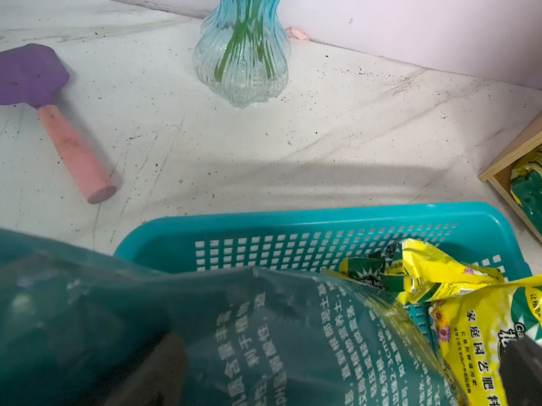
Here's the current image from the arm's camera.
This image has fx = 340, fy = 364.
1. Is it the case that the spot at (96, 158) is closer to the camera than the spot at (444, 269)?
no
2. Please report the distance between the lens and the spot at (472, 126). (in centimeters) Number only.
49.0
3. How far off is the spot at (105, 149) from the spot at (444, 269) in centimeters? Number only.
36.6
